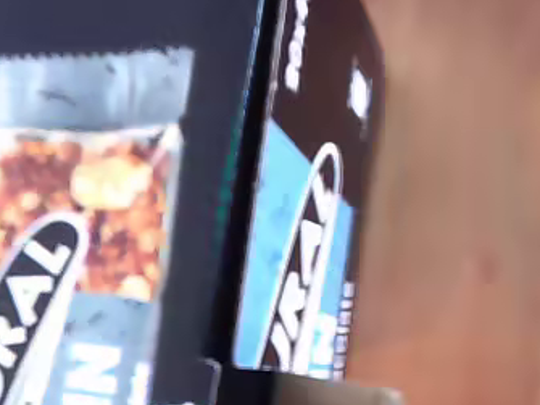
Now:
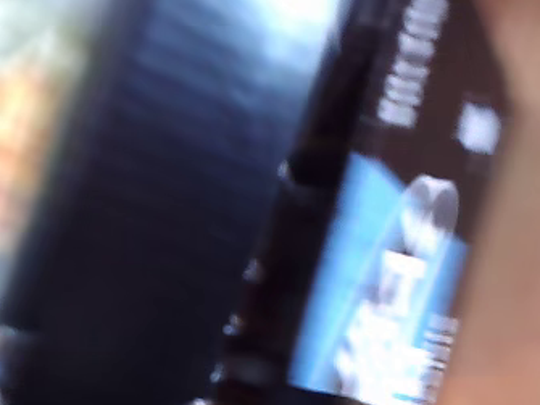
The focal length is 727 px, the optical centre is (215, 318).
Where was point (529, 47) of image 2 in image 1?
hidden
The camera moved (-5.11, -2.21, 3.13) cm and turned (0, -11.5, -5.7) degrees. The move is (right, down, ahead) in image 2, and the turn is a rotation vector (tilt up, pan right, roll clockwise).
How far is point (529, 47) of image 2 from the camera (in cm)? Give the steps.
Same point in image 1: hidden, so can't triangulate
Depth ≈ 20.1 cm
